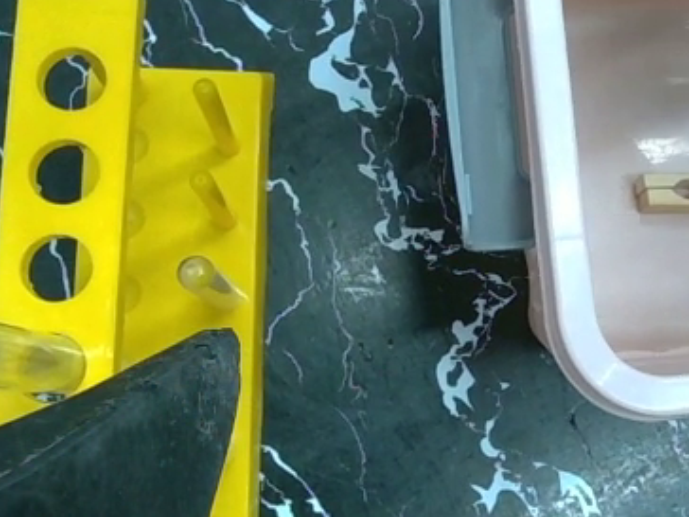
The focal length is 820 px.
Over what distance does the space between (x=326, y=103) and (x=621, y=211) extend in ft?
0.483

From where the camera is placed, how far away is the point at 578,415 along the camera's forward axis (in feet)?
1.187

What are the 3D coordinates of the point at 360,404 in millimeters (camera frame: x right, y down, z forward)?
(8, 64, 364)

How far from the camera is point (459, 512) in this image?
356mm

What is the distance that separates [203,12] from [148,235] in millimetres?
110

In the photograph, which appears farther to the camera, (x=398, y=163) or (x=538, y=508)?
(x=398, y=163)

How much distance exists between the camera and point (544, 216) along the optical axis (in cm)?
23.0

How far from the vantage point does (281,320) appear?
1.212ft

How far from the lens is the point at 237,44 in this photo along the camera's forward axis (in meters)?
0.389

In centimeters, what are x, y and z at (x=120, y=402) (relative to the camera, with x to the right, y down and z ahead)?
(-2.8, 1.8, 11.1)

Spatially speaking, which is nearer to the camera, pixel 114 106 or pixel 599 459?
pixel 114 106

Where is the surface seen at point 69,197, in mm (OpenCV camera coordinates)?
(-116, -26, 378)

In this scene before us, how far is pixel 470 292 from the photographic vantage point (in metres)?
0.371

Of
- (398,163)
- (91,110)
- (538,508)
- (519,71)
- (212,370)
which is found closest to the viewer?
(212,370)

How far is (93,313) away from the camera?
0.280 m

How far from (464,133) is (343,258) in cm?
11.9

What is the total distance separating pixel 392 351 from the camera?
367 mm

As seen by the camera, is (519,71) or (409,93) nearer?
(519,71)

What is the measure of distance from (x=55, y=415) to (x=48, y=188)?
11.35 inches

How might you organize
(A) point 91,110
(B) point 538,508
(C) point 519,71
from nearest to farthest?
(C) point 519,71 < (A) point 91,110 < (B) point 538,508

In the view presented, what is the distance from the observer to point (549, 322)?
229 millimetres

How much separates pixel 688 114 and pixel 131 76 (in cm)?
25.6

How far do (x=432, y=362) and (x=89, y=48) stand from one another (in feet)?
0.610
